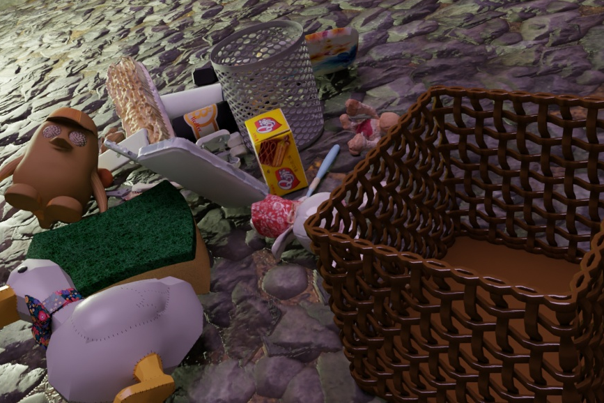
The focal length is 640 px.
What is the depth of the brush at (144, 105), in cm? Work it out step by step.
Edges: (120, 59), (154, 143)
Physical span across the view ≈ 17.3 cm
Span in pixels = √((154 - 120)² + (143 - 59)²) = 91 px
Depth = focal length × physical span / span in pixels = 640 × 17.3 / 91 = 121.7 cm
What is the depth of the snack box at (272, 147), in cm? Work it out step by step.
Edges: (262, 113), (290, 192)
Physical span across the view ≈ 12.9 cm
Span in pixels = √((290 - 262)² + (192 - 113)²) = 84 px
Depth = focal length × physical span / span in pixels = 640 × 12.9 / 84 = 98.3 cm
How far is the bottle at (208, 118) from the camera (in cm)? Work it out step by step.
Edges: (174, 134), (233, 115)
Physical span across the view ≈ 11.5 cm
Span in pixels = √((233 - 174)² + (134 - 115)²) = 62 px
Depth = focal length × physical span / span in pixels = 640 × 11.5 / 62 = 118.7 cm
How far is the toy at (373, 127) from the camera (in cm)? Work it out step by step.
Edges: (345, 103), (398, 120)
Physical span across the view ≈ 8.6 cm
Span in pixels = √((398 - 345)² + (120 - 103)²) = 56 px
Depth = focal length × physical span / span in pixels = 640 × 8.6 / 56 = 98.3 cm
